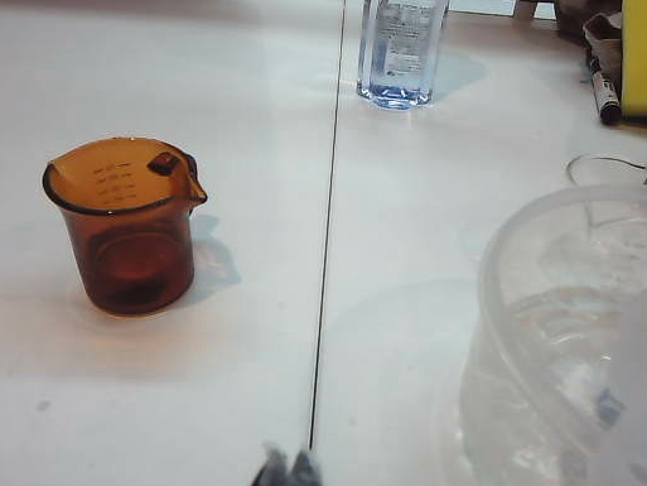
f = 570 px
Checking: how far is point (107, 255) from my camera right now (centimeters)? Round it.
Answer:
24 centimeters
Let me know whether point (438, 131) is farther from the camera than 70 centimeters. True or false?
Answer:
False
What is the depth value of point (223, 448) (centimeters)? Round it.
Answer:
22 centimeters
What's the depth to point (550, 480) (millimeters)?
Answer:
201 millimeters
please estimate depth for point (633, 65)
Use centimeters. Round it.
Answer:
44 centimeters
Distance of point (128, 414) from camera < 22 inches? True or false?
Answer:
True
